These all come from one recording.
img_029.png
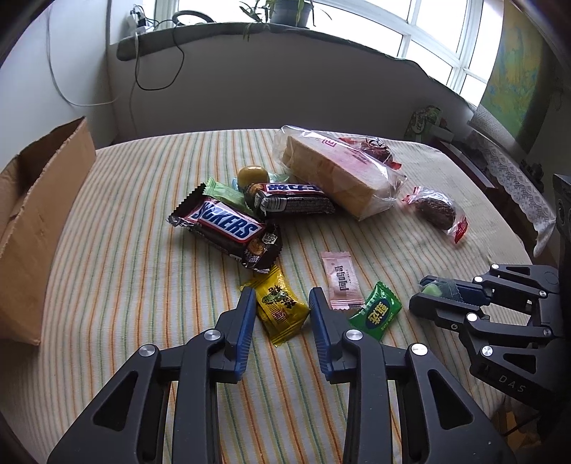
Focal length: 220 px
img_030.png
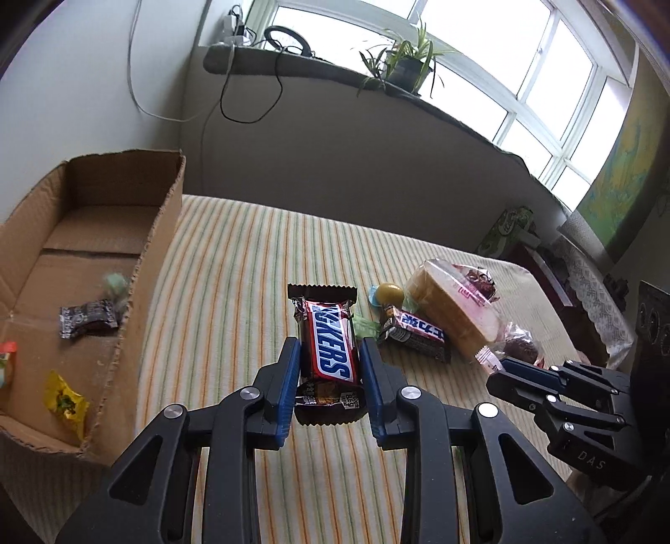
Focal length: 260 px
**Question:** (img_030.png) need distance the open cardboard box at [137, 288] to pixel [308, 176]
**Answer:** 605 millimeters.

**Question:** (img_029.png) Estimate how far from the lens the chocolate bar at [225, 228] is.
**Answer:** 137 millimeters.

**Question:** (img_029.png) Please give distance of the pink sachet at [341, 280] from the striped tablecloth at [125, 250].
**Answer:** 154 millimeters.

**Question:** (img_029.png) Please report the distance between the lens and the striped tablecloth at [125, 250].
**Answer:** 132 millimeters.

